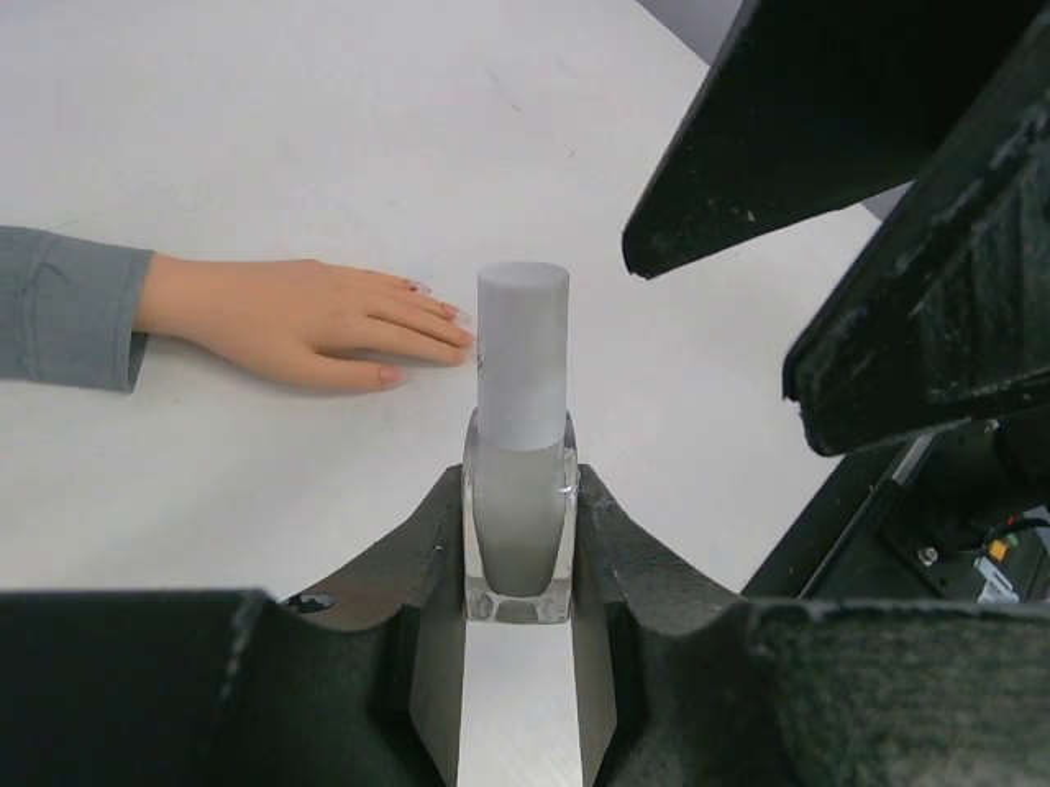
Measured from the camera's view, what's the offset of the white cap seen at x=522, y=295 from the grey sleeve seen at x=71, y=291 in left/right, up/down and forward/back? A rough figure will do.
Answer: 9 inches right, 2 inches down and 9 inches back
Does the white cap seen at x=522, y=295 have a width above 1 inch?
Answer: no
